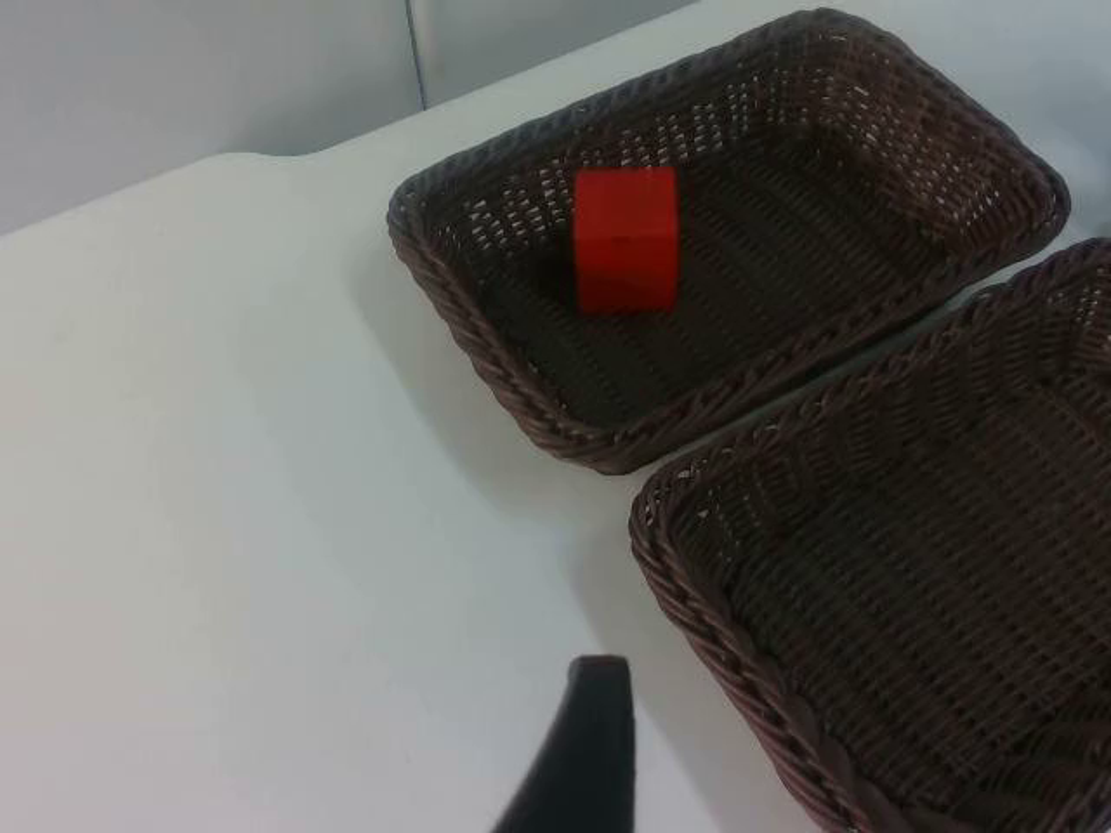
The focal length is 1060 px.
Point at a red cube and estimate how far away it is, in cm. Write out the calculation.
Position in the image: (627, 207)
Endpoints: (624, 170), (627, 312)
Apparent size = sqrt((627 - 624)^2 + (312 - 170)^2) = 142 px
Actual size ≈ 6.8 cm
Depth = focal length * actual size / apparent size = 1060 * 6.8 / 142 = 50.8 cm
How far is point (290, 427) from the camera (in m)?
0.52
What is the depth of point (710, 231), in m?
0.57
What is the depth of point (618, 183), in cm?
51.3
